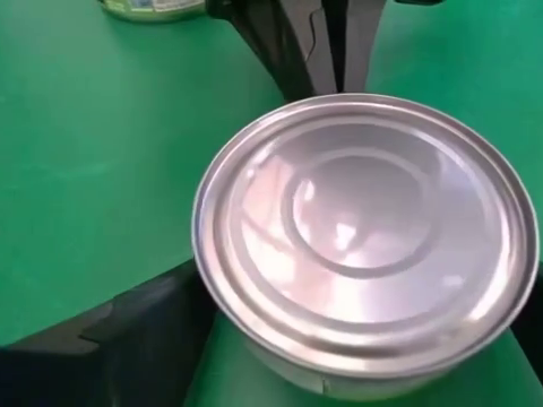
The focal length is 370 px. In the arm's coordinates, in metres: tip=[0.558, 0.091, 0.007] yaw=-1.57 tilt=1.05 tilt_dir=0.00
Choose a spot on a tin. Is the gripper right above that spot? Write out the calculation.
Tin: pixel (367, 236)
Going straight down, the gripper lands at: (362, 267)
Error right in the picture ~ -0.001 m
Error up in the picture ~ -0.008 m (measured parallel to the ground, though from here the point appears above the landing spot)
Picture right, in the arm's axes = (cos(yaw), sin(yaw)) = (cos(-1.57), sin(-1.57)) = (0.001, -1.000)
Picture up, in the arm's axes = (-sin(yaw), cos(yaw)) = (1.000, 0.001)
Move = error right * picture right + error up * picture up = -0.001 * (0.001, -1.000) + (-0.008) * (1.000, 0.001) = (-0.008, 0.001) m
Target = tip + move = (0.558, 0.091) + (-0.008, 0.001) = (0.550, 0.092) m
Distance to move = sqrt((-0.008)**2 + 0.001**2) = 0.008 m
Lined up (within 0.02 m)? 0.008 < 0.02, so yes
